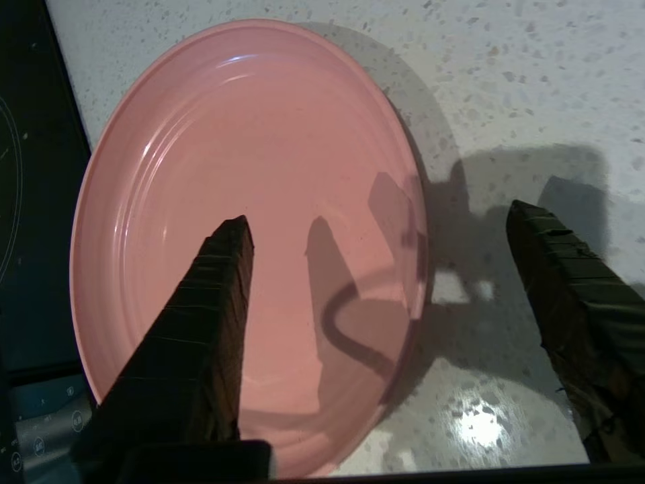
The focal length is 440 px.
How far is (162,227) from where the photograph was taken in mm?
247

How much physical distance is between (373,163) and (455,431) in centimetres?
10.8

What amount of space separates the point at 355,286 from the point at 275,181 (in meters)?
0.065

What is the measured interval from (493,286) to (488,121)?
0.197 ft

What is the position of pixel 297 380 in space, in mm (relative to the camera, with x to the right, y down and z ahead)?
(-11, 61, 194)

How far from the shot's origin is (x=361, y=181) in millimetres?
182

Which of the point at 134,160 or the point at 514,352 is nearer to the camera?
the point at 514,352

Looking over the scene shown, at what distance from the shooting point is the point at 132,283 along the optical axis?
24.9 cm

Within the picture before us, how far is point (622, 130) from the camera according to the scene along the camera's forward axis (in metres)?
0.132

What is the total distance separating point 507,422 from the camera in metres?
0.145

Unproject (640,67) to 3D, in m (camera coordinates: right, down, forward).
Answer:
(0.100, -0.055, 0.131)

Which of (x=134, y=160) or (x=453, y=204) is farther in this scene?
(x=134, y=160)

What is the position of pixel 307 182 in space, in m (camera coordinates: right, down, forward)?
(-0.007, -0.027, 0.199)

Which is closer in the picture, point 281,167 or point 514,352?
point 514,352

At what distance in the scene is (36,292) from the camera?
0.301 meters

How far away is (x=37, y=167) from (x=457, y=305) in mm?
298

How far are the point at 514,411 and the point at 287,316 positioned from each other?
10.1 cm

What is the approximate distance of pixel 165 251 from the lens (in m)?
0.245

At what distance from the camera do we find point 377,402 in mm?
153

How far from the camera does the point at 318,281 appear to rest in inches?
7.59

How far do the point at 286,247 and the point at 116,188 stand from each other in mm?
108
